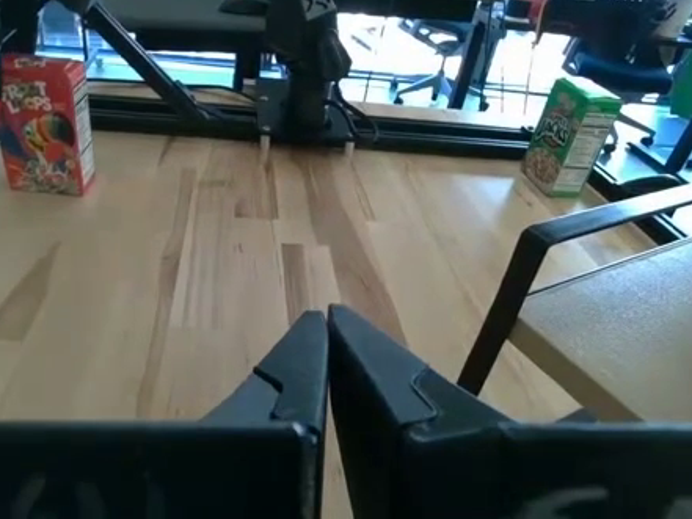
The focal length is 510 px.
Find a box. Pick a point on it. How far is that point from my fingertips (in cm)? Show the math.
Where the fingertips would meet: pixel (328, 324), depth ≈ 10.9 cm
Box: pixel (582, 105), depth ≈ 55.8 cm
Ahead = object depth - fingertip depth = 55.8 - 10.9 = 44.9 cm
Right of the fingertips ≈ 32.4 cm
Down from the fingertips ≈ -16.3 cm
Distance = √(ahead² + right² + down²) = √(44.9² + 32.4² + (-16.3)²) = 57.7 cm
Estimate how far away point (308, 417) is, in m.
0.060
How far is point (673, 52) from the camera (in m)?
2.837
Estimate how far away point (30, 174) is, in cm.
48.8
